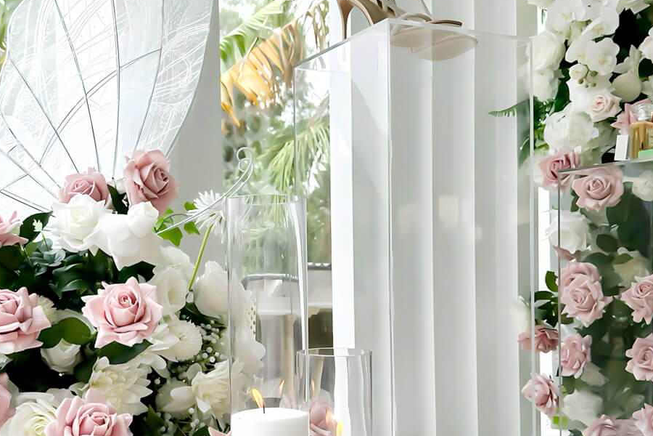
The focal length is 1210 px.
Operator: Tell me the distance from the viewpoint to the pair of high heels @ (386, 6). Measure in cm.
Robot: About 202.4cm
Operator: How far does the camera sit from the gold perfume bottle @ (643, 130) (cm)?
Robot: About 213.2cm
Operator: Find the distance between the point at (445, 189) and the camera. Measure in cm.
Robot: About 197.8cm
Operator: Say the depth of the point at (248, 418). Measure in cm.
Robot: About 145.5cm
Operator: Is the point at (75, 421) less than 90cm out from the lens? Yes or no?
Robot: No
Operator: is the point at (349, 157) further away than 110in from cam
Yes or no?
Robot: No
